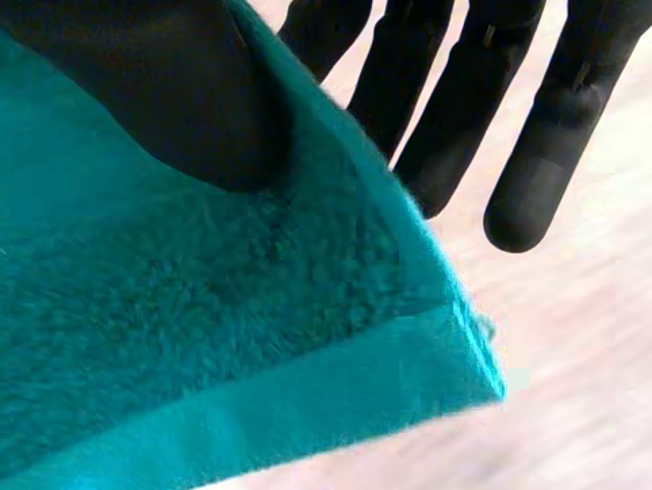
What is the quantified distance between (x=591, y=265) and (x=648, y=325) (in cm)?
8.3

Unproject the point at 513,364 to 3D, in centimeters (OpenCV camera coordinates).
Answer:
(19.1, 12.2, 53.5)

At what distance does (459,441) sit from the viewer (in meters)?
0.55

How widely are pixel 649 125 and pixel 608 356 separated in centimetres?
23.1

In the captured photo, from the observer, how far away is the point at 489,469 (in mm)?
544

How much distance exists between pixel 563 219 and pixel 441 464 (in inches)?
11.02

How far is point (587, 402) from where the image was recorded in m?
0.53

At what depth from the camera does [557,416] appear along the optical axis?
530 millimetres

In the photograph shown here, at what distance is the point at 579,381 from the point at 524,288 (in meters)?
0.11

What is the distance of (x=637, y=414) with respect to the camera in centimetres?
51.8

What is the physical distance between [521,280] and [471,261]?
0.176ft

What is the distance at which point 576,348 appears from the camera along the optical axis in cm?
52.8

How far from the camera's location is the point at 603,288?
519 millimetres

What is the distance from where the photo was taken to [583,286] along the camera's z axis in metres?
0.52

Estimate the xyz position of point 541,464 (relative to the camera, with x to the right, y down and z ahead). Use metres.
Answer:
(0.220, 0.224, 0.535)

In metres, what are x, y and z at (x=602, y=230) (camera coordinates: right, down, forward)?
(0.273, -0.014, 0.512)

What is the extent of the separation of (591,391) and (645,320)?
0.295 feet

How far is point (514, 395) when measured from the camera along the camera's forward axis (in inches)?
21.10
